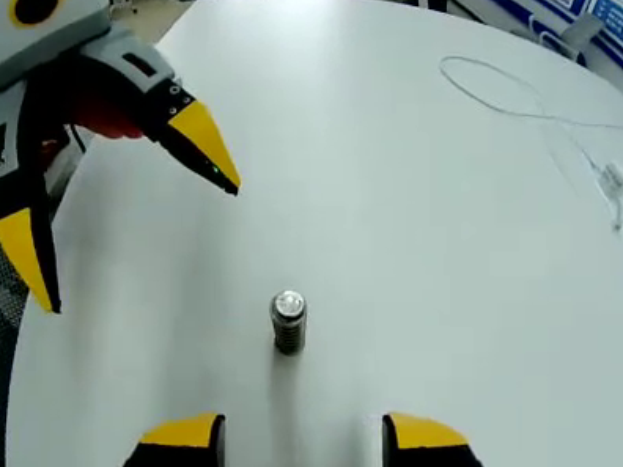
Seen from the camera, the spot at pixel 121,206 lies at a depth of 8.9 in.
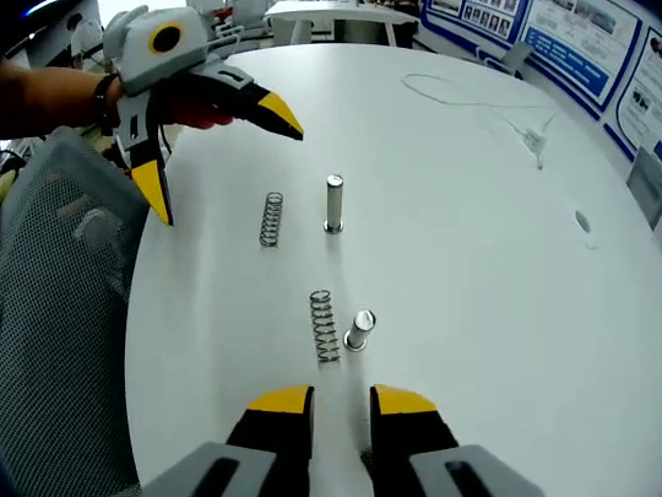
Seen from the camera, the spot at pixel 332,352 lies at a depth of 6.9 in.
